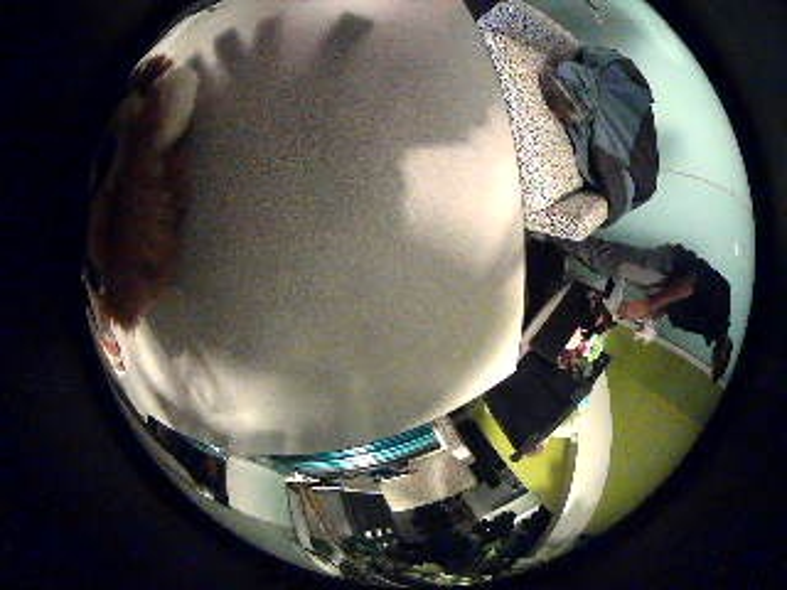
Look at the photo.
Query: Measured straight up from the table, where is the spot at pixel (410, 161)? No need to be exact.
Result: It's 0 centimeters up.
